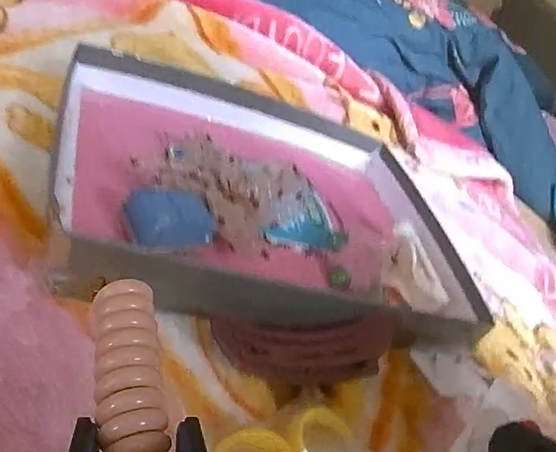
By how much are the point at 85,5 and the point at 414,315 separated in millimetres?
498

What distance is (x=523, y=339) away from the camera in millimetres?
427

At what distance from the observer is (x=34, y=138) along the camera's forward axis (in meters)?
0.287

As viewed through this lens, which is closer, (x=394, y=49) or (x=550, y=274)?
(x=550, y=274)

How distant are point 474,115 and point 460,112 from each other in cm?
2.9

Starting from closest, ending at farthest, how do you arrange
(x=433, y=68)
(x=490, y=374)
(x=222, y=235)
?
(x=222, y=235) → (x=490, y=374) → (x=433, y=68)

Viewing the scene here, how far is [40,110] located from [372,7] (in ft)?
1.758

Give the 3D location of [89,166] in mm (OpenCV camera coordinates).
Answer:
(-115, -40, 291)

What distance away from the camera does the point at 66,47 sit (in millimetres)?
416

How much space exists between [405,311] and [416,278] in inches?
2.52

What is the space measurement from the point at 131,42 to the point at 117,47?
3.1 cm

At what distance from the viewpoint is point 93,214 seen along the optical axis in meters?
0.259

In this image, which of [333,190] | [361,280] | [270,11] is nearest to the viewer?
[361,280]

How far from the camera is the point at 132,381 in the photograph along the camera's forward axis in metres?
0.114

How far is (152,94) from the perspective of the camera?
38.9 centimetres

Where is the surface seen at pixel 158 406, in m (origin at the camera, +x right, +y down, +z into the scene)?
(-0.028, 0.043, 0.110)

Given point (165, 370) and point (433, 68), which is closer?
point (165, 370)

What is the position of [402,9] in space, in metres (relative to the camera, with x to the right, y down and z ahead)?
(0.209, -0.332, 0.693)

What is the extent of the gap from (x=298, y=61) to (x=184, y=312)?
47.0cm

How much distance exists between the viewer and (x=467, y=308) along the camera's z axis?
0.359 meters

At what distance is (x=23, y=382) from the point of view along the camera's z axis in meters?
0.163

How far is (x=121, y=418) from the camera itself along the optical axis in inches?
4.07

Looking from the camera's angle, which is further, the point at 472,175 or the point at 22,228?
the point at 472,175
